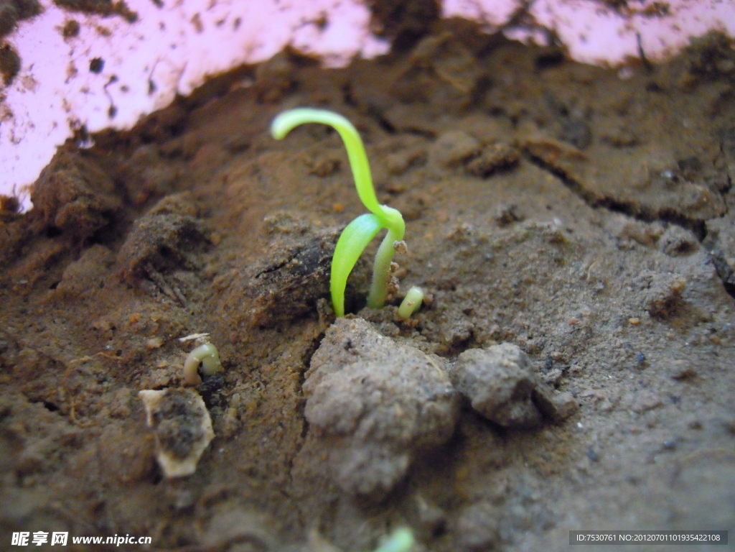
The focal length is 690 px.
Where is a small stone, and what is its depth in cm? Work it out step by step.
Position in the image: (375, 406)
Opposite edges: (354, 319), (394, 486)
Size in pixels = √((394 - 354)² + (486 - 319)²) = 172 px
Real size ≈ 1.6 cm
Depth = focal length · real size / size in pixels = 690 · 1.6 / 172 = 6.4 cm
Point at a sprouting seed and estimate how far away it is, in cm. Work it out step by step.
Position in the image: (362, 222)
Opposite edges: (322, 111), (382, 305)
Size in pixels = √((382 - 322)² + (305 - 111)²) = 203 px
Real size ≈ 2.2 cm
Depth = focal length · real size / size in pixels = 690 · 2.2 / 203 = 7.5 cm
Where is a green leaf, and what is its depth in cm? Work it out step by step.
Position in the image: (349, 255)
Opposite edges: (334, 313), (366, 214)
Size in pixels = √((366 - 334)² + (313 - 214)²) = 104 px
Real size ≈ 1.1 cm
Depth = focal length · real size / size in pixels = 690 · 1.1 / 104 = 7.3 cm
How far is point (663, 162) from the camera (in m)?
0.092
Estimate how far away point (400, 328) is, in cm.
8.1
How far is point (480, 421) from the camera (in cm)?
7.0
